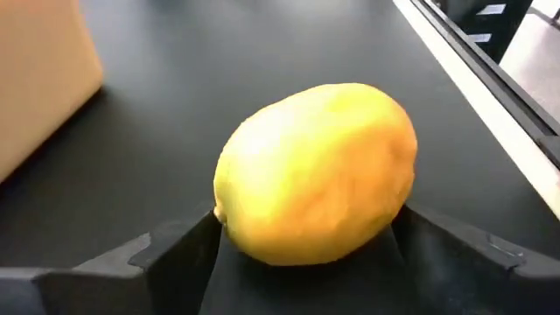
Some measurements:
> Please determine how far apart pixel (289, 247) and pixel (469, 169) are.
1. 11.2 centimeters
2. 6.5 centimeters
1.
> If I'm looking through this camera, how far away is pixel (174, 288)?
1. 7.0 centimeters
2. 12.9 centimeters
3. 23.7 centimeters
1.
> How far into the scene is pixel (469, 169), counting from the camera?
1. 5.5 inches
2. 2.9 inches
1.
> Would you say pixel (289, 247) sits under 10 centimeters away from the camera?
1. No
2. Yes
2.
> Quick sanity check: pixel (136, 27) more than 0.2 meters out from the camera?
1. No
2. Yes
2.
